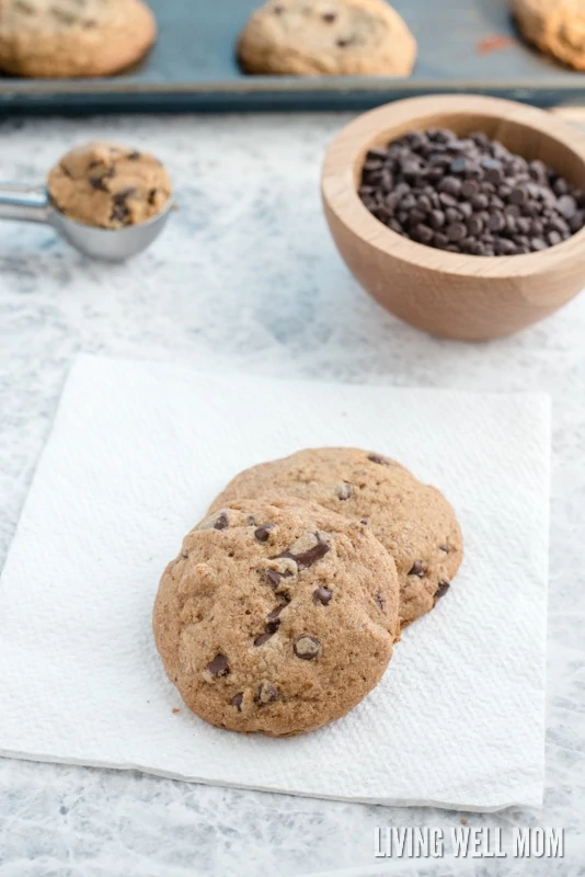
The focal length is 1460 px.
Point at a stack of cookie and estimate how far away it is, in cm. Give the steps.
Location: (302, 589)
Opposite edges: (182, 696), (419, 481)
Size in the image = sqrt((419 - 182)**2 + (696 - 481)**2) = 320 px
Actual size ~ 8.7 cm
Distance = focal length * actual size / size in the image = 1460 * 8.7 / 320 = 39.7 cm
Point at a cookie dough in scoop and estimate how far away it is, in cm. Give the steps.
Location: (109, 185)
Opposite edges: (48, 181), (171, 190)
Size in the image = sqrt((171 - 48)**2 + (190 - 181)**2) = 123 px
Actual size ~ 4.3 cm
Distance = focal length * actual size / size in the image = 1460 * 4.3 / 123 = 51.0 cm
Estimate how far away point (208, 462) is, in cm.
46.2
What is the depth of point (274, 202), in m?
0.577
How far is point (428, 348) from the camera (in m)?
0.511
